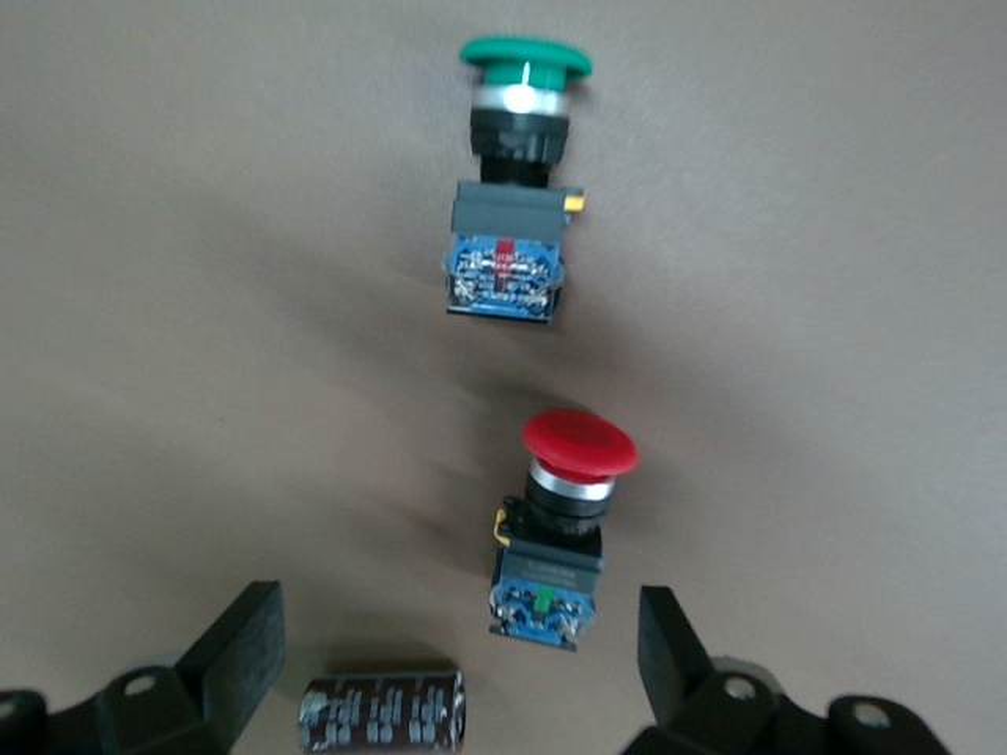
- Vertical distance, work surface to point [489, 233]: 2.9 cm.
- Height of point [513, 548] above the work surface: 2.8 cm.
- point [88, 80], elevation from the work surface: 0.0 cm.
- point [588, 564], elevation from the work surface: 2.8 cm.
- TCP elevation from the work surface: 6.8 cm.
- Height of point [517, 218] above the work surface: 2.9 cm.
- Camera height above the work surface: 21.0 cm.
